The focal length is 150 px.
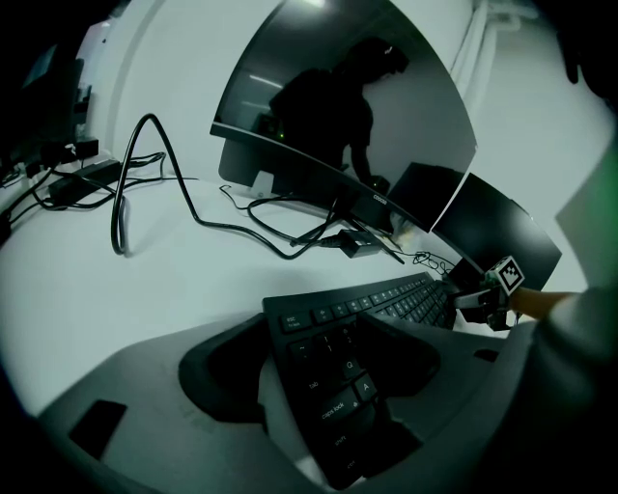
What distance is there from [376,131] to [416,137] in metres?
0.107

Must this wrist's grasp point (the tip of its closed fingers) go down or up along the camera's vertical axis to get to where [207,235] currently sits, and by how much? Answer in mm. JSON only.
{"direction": "up", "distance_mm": 65}

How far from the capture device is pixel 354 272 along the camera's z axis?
0.739ft

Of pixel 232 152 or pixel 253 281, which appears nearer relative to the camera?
pixel 253 281

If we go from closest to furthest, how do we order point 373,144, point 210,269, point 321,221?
point 210,269
point 373,144
point 321,221

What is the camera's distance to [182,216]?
15.0 cm

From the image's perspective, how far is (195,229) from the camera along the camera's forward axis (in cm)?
14.6

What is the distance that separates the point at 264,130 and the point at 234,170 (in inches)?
5.23

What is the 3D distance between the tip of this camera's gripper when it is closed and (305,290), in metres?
0.046

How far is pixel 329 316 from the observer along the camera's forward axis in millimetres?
107

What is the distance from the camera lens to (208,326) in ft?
0.272

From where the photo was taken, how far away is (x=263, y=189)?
0.951 ft

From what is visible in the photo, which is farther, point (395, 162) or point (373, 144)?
point (395, 162)

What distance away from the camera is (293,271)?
0.551ft

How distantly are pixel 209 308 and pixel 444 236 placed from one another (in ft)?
2.443

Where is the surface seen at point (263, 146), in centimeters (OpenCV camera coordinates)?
(-6.3, -13.1, 16.4)

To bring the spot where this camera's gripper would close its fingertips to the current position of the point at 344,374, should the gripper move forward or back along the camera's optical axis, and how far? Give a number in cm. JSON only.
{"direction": "back", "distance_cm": 2.5}

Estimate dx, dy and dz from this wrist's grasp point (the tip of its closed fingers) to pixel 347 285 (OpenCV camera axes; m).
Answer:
(0.041, 0.000, 0.082)

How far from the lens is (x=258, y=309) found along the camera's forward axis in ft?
0.371

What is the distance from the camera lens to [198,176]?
0.247 metres

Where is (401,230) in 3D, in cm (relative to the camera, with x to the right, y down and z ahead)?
(31.3, -5.5, 46.0)

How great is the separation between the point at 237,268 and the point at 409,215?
40.8 cm

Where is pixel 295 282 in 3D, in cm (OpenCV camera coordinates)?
(-1.7, 4.0, 15.7)

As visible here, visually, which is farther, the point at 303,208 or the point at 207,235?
the point at 303,208

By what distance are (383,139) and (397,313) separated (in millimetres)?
266

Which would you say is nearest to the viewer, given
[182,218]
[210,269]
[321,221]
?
[210,269]

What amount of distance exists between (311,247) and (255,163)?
19.9cm
